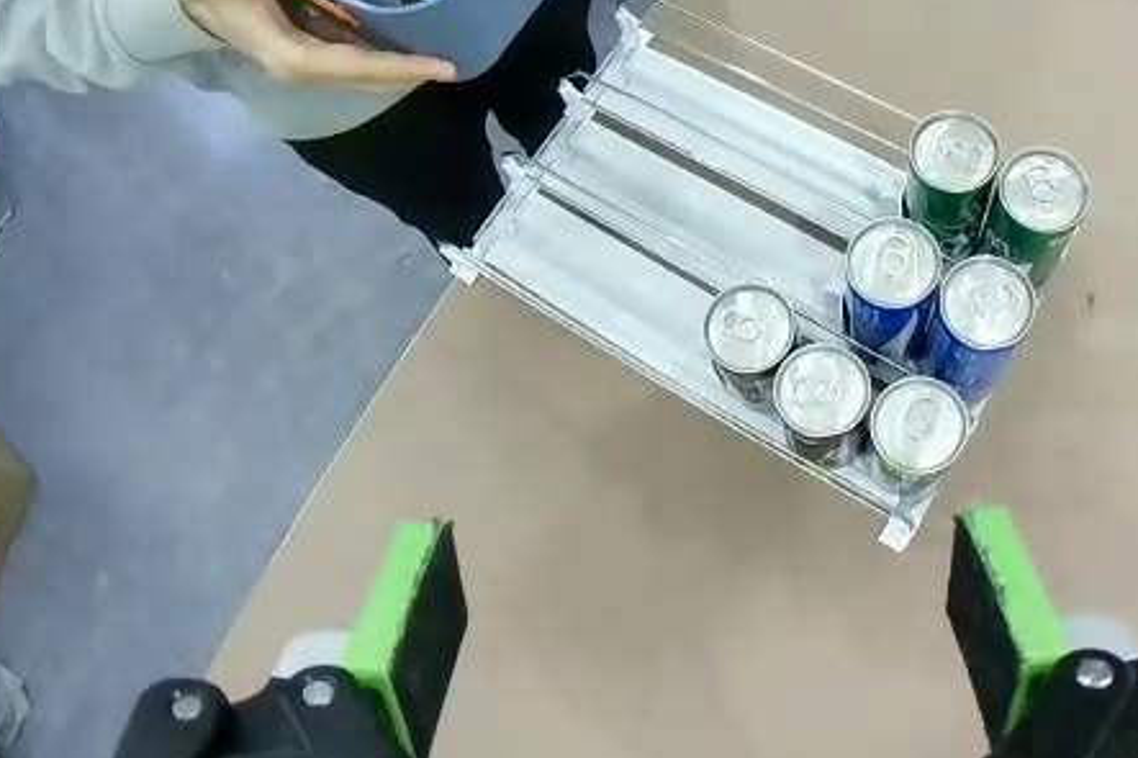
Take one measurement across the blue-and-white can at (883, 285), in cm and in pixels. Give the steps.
Physical size ≈ 4.6 cm
Edges: (846, 276), (931, 297)
Size in the image = √((931 - 846)² + (297 - 276)²) = 88 px
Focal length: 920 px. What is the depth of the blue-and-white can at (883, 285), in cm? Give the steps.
Distance from the camera = focal length · physical size / size in the image = 920 · 4.6 / 88 = 48.1 cm
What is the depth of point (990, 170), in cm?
49.6
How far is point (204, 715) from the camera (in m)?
0.083
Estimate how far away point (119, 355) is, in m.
1.725
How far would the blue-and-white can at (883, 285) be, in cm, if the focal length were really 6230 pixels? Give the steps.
Distance from the camera = focal length · physical size / size in the image = 6230 · 4.6 / 88 = 325.7 cm
